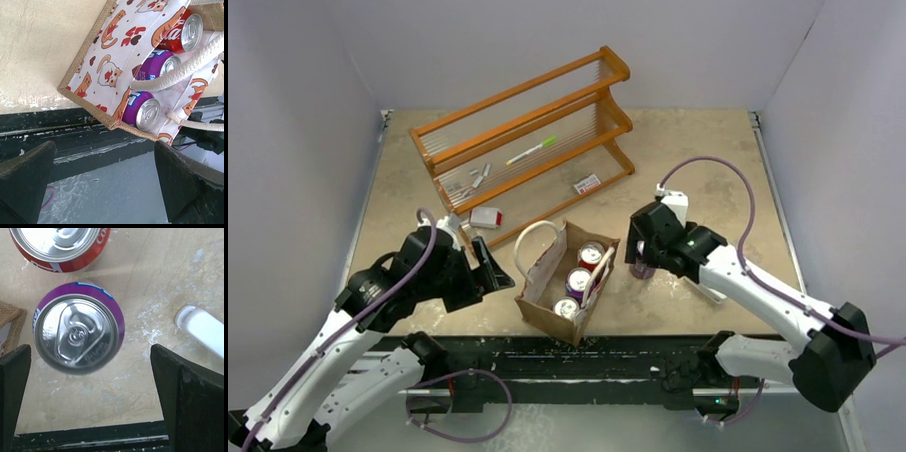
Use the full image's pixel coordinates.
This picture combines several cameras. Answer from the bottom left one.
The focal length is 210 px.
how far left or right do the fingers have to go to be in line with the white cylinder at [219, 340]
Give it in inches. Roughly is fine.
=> 5in to the right
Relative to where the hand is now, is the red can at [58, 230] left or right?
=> Left
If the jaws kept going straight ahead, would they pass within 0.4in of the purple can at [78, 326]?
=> No
